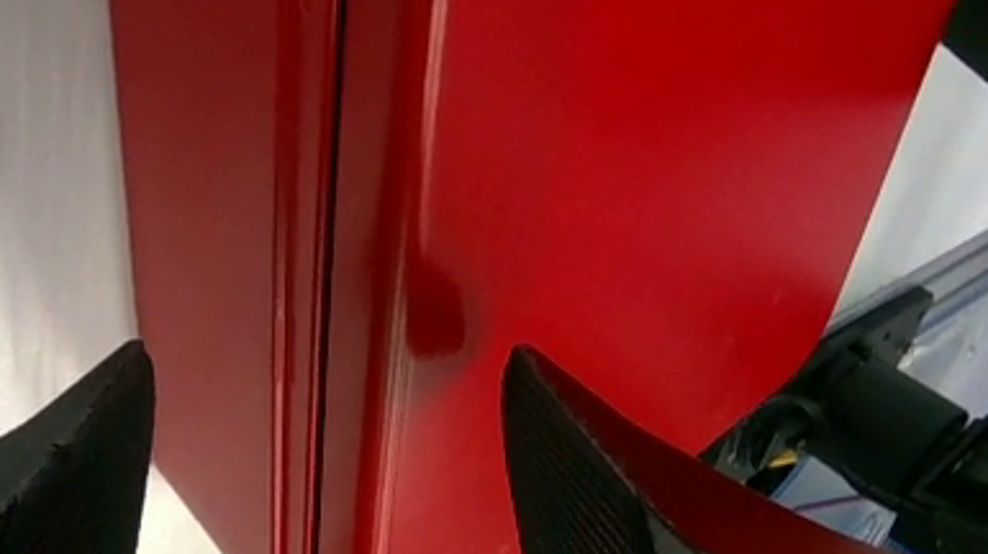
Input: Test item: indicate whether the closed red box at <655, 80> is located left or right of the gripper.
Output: Right
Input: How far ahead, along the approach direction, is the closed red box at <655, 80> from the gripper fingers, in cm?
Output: About 3.3 cm
